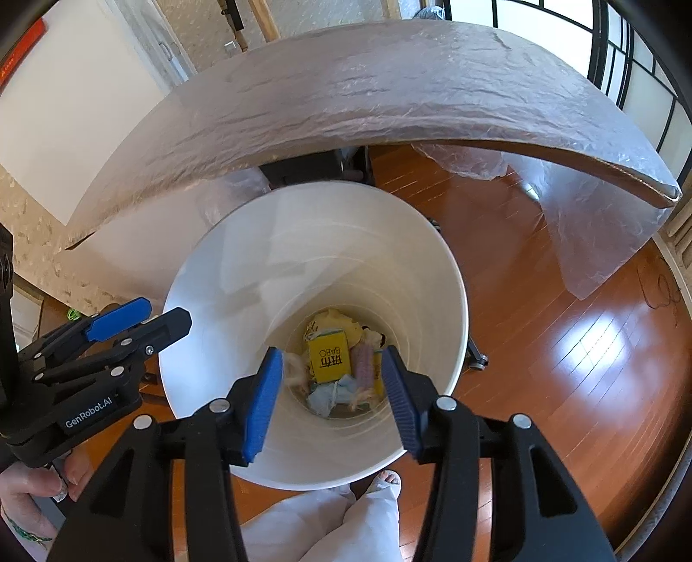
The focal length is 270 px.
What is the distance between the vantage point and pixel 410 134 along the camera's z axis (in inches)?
5.43

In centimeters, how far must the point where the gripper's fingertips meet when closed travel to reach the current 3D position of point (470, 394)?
89.1

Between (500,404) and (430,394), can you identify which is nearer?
(430,394)

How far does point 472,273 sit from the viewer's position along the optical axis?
979mm

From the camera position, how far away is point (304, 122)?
16.4 centimetres

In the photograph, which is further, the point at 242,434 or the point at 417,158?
the point at 417,158

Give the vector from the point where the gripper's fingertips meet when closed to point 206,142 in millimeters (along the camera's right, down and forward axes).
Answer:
(-116, -174, 66)

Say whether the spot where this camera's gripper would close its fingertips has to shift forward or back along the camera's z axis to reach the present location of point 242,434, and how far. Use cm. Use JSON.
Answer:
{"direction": "back", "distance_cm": 6.0}

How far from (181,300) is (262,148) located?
15.4 centimetres

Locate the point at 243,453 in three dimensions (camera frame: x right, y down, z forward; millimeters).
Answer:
(-25, 45, 63)

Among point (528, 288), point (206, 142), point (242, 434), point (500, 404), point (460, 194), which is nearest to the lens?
point (242, 434)

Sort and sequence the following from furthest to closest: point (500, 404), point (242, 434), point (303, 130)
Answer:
point (500, 404)
point (303, 130)
point (242, 434)

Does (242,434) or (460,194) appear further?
(460,194)

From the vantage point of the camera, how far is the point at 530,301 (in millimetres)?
867

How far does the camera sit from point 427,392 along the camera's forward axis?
0.08 m

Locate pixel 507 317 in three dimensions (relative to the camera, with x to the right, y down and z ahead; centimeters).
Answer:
(67.4, 9.2, 87.7)

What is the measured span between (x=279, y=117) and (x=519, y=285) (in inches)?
43.04

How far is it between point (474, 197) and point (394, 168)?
454 mm

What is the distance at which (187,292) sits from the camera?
0.23m

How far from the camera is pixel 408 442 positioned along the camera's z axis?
0.07 meters

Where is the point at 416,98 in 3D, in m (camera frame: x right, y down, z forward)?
(0.061, -0.141, 0.149)

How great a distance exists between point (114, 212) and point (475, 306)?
107.6 cm

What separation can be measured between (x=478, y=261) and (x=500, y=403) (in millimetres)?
577

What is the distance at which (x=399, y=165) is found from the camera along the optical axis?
130.4cm

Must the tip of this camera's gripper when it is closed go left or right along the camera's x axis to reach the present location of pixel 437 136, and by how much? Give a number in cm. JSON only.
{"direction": "right", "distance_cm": 6.2}

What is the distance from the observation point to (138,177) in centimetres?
21.7

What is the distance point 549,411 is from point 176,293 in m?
1.15
